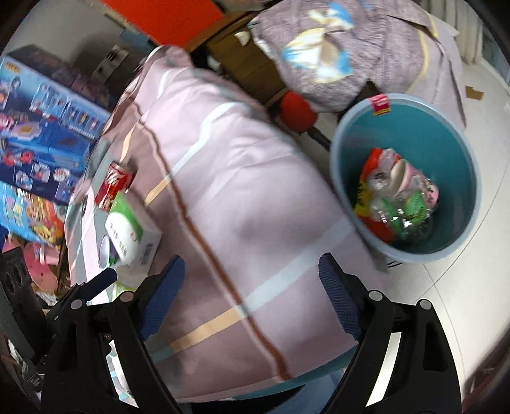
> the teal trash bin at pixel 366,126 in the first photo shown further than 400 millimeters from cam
nope
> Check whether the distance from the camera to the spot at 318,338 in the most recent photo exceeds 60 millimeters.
yep
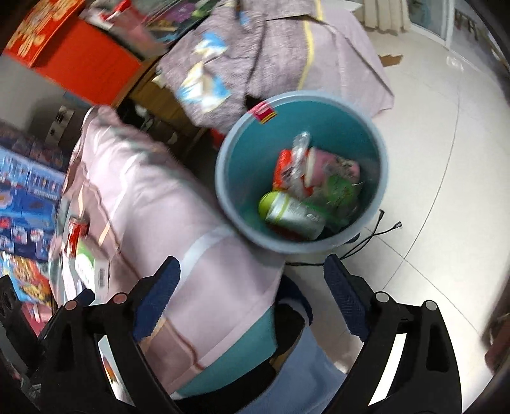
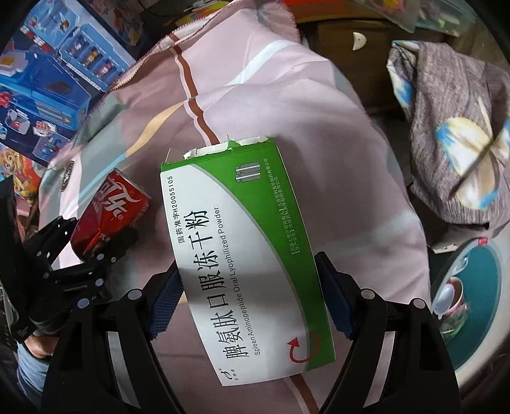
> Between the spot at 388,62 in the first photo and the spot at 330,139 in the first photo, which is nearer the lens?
the spot at 388,62 in the first photo
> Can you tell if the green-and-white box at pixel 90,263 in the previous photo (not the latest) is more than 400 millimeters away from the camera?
nope
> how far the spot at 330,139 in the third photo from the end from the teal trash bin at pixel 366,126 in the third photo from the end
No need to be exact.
465 millimeters
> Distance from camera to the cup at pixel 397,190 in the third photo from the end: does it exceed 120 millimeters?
yep
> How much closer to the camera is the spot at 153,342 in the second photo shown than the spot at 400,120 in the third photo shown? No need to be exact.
305 millimeters
